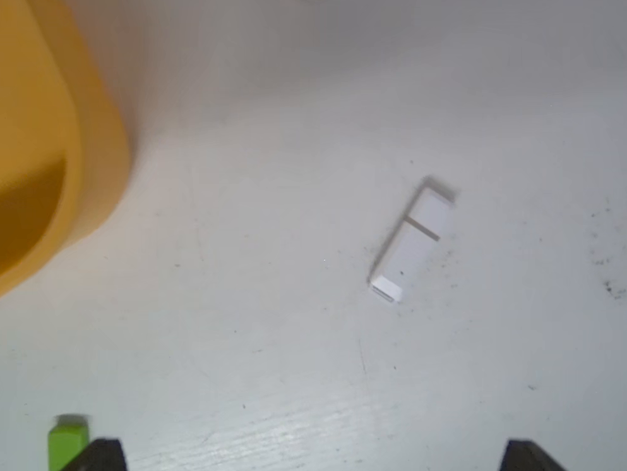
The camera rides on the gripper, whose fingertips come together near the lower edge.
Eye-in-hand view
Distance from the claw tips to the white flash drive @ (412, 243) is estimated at 0.135 meters.
